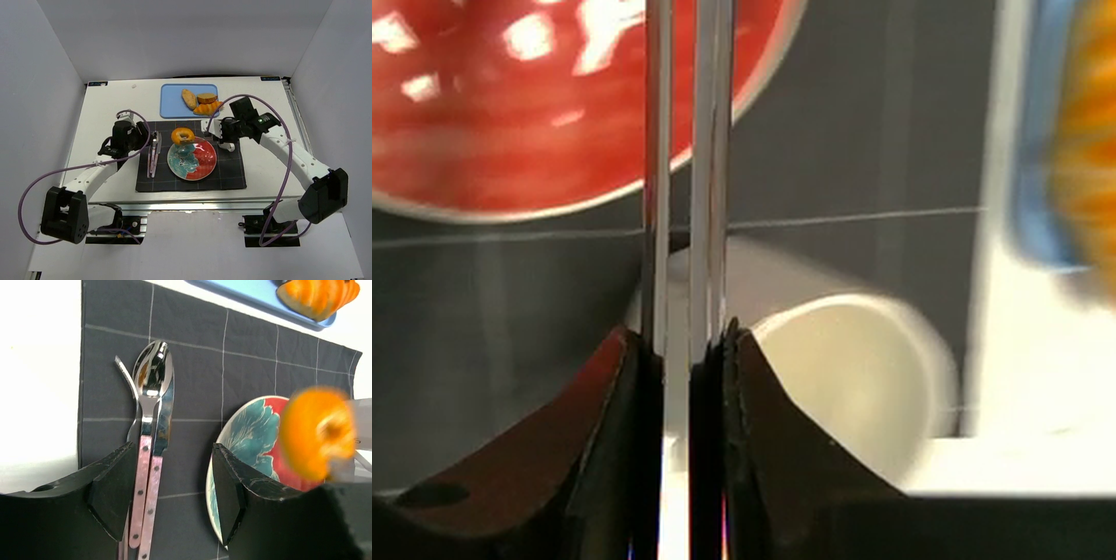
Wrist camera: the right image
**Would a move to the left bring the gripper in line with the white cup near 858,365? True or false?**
false

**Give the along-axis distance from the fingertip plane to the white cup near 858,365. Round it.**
6 cm

